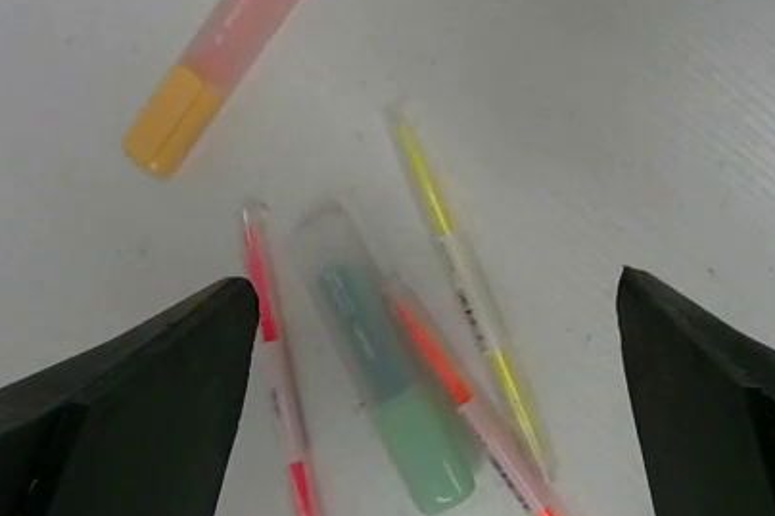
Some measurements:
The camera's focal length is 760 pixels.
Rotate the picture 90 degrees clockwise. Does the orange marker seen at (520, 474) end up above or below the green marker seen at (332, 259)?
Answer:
Below.
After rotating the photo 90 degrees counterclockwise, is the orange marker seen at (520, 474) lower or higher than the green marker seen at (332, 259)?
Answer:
Higher.
